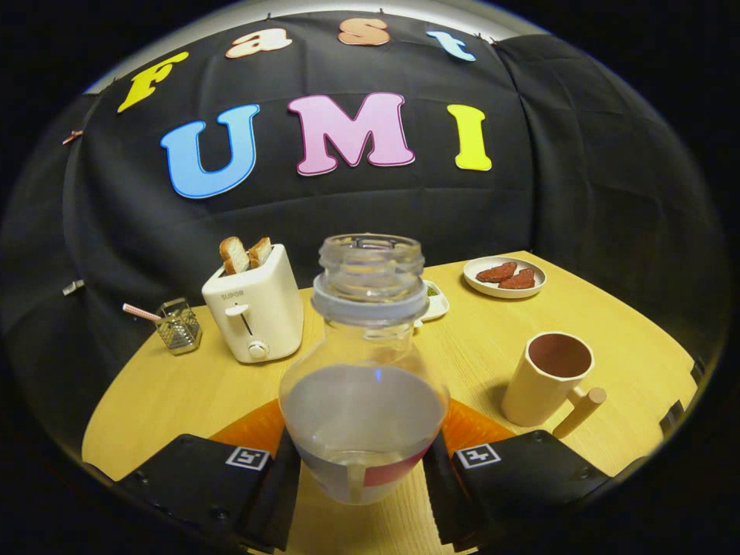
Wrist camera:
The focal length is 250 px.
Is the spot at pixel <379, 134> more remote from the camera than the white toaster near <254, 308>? Yep.
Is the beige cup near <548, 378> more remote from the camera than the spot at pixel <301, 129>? Nope.
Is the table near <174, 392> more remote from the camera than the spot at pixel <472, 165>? Nope.
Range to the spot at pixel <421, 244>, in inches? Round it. 31 inches.
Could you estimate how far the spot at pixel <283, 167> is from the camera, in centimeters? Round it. 60 centimeters.
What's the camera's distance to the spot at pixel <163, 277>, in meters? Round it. 0.59 meters.
